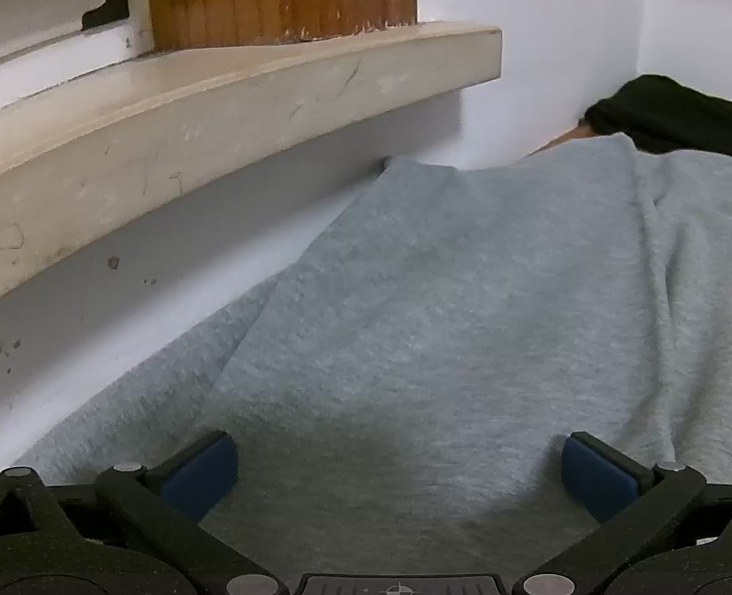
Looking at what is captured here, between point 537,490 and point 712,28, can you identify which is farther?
point 712,28

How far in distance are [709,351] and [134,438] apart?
0.740ft

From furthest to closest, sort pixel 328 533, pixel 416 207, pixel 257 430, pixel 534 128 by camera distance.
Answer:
pixel 534 128, pixel 416 207, pixel 257 430, pixel 328 533

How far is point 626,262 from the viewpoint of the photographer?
0.738 ft

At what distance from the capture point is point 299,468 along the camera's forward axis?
14.8 cm

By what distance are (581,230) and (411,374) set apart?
0.14 m

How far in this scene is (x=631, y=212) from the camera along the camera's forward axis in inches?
10.33

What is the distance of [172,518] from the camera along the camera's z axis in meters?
0.08

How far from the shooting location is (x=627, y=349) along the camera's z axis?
180mm

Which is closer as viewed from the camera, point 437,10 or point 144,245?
point 144,245

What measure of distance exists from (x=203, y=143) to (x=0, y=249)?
2.34 inches

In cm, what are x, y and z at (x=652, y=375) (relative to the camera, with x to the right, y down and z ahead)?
(10.8, 2.9, 16.7)

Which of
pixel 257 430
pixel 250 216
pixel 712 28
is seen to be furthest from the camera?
pixel 712 28

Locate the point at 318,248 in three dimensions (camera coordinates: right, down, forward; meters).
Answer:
(-0.021, -0.021, 0.216)

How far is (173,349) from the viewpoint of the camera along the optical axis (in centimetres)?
18.0

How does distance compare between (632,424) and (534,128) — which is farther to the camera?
(534,128)

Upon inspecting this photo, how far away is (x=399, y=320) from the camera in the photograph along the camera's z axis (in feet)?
0.65

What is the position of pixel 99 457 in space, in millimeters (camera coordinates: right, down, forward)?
(-90, 52, 145)

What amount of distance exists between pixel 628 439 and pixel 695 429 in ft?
0.09

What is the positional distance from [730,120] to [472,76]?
41.9 cm

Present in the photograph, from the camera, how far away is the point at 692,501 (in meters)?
0.07

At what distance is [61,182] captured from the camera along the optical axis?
9.7cm

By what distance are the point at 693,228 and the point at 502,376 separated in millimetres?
178
